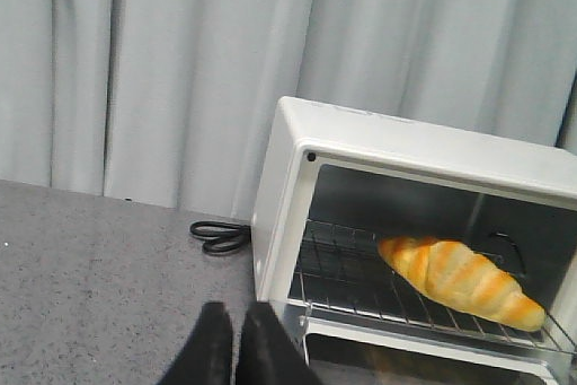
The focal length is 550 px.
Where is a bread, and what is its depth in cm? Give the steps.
Pixel: (453, 274)
Endpoints: (449, 306), (476, 253)
Apparent size = sqrt((476 - 449)^2 + (306 - 253)^2) = 59 px
Physical size: about 5.3 cm
Distance from the camera = focal length * physical size / apparent size = 550 * 5.3 / 59 = 49.4 cm
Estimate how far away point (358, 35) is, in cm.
73.2
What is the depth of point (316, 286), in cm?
57.3
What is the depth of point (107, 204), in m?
0.76
